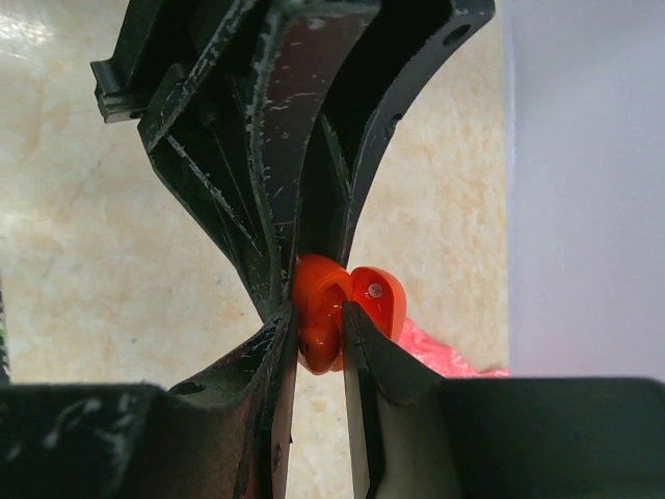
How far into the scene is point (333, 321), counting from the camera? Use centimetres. ~14.5 centimetres
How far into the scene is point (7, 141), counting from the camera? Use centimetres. ~29.3 centimetres
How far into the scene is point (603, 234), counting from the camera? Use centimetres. ~61.7 centimetres
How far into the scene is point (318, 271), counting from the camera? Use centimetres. ~14.4 centimetres
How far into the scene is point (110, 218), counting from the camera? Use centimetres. ~33.5 centimetres
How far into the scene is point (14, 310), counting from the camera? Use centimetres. ~29.8 centimetres
